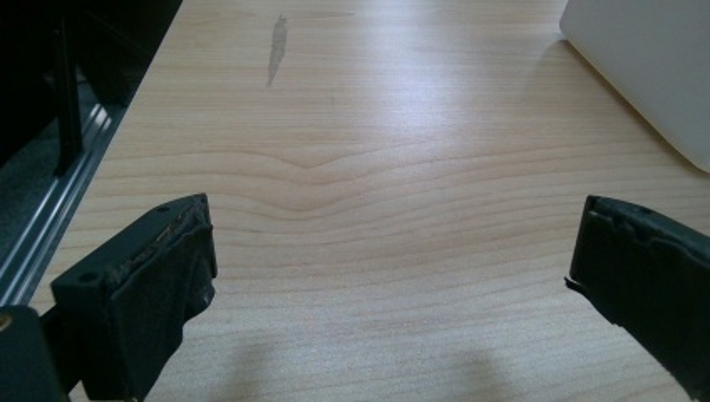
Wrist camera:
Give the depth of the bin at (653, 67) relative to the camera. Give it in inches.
7.5 inches
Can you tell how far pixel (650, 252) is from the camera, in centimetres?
7.0 centimetres
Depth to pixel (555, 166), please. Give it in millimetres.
177 millimetres
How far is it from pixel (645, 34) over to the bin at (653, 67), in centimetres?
2.0 centimetres
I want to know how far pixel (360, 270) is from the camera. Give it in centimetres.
13.3 centimetres
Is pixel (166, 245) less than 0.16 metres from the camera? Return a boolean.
true
